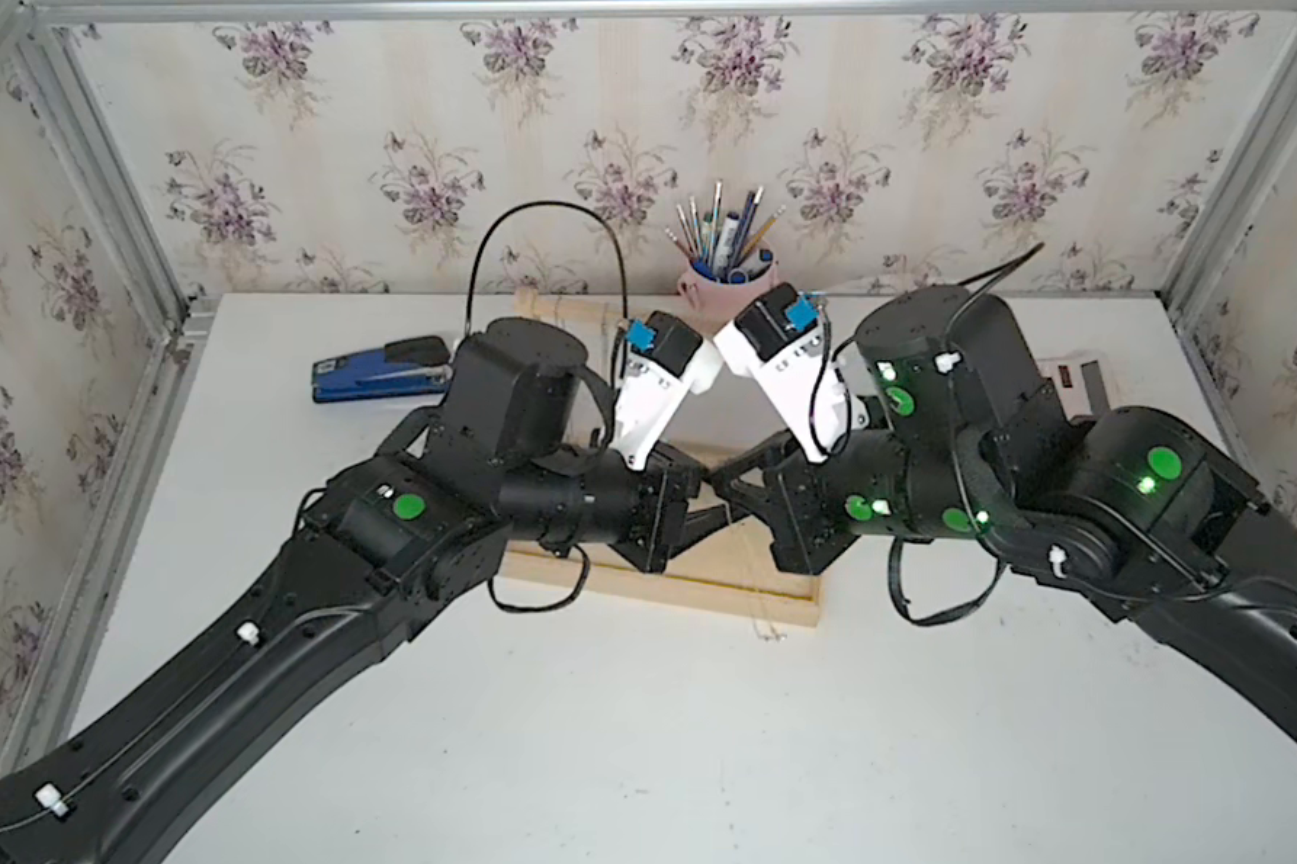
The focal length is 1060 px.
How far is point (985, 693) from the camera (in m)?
0.919
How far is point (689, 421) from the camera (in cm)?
63.2
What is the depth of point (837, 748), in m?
0.904
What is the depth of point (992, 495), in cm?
47.5
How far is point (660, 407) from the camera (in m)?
0.629
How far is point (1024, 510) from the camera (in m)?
0.457
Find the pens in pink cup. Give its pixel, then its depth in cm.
(725, 246), 113.7 cm
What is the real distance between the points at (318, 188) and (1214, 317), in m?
1.024
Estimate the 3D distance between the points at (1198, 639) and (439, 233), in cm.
92.9
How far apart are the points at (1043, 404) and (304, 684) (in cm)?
40.2
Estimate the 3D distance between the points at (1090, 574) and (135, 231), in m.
1.050
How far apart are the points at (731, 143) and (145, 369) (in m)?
0.706
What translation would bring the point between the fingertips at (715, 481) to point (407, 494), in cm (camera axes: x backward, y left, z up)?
12.1, 16.4, 0.2
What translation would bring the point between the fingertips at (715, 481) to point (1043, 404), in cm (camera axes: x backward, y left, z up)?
17.4, -14.0, 4.8
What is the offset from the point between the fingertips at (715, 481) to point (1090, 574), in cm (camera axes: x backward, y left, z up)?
22.2, -14.1, -2.2
